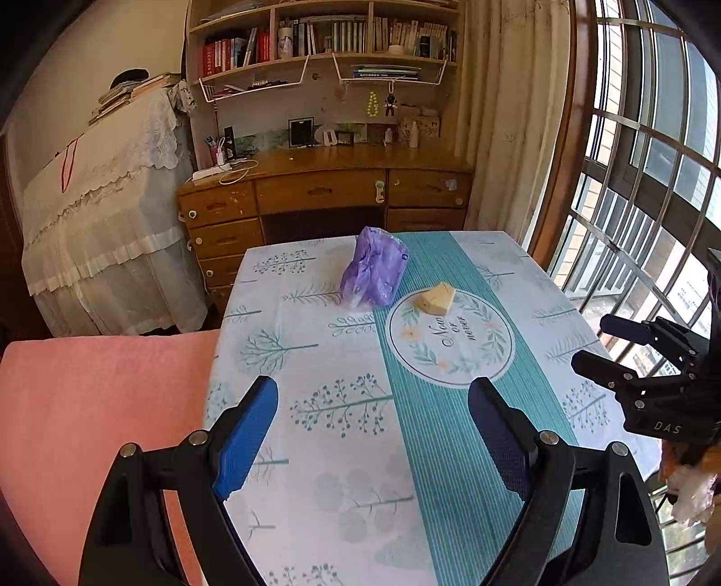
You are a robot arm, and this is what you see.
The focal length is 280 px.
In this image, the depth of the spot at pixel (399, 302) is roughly 47 cm.
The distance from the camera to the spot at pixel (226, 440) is 7 cm.
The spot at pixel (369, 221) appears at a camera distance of 107 cm.
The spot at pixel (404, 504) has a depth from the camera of 24 cm.
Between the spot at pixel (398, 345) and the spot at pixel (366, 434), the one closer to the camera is the spot at pixel (366, 434).
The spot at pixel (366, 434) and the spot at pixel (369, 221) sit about 92 cm from each other.
